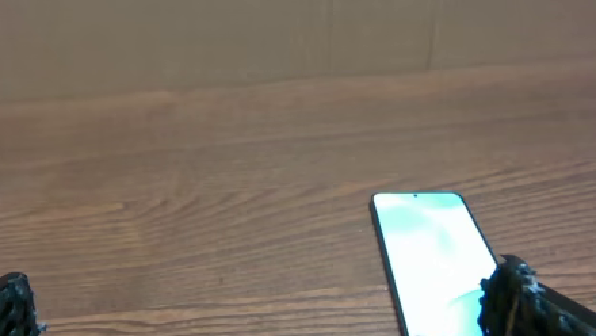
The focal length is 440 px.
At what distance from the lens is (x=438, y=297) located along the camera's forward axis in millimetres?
301

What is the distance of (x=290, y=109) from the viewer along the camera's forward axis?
528 mm

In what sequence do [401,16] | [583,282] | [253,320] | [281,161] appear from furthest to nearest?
[401,16] > [281,161] > [583,282] > [253,320]

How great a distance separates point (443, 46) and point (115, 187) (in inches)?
18.38

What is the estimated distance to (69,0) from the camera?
1.576 feet

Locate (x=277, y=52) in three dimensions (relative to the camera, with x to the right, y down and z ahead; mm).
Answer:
(-29, -152, 571)

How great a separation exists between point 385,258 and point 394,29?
14.35 inches

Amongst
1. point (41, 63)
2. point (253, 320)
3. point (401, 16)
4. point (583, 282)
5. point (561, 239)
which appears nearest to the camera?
point (253, 320)

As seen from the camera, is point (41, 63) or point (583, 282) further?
point (41, 63)

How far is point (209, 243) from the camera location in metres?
0.342

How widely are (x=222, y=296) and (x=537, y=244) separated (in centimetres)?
23.3

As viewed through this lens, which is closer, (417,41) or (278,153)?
(278,153)

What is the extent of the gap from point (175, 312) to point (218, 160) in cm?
18.1

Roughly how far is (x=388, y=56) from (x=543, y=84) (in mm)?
194

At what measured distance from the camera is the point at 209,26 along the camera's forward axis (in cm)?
53.3

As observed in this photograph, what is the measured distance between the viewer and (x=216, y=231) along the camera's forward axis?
353 millimetres

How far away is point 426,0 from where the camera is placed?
576mm

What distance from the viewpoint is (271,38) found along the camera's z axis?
1.835 ft

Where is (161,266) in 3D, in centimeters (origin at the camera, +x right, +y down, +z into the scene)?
(-10.1, 7.2, 32.0)

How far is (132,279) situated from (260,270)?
9.2cm

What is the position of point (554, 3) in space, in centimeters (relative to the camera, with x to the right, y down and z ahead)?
(34.3, -22.2, 61.8)

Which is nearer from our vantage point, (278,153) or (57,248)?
(57,248)

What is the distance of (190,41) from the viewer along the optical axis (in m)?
0.539
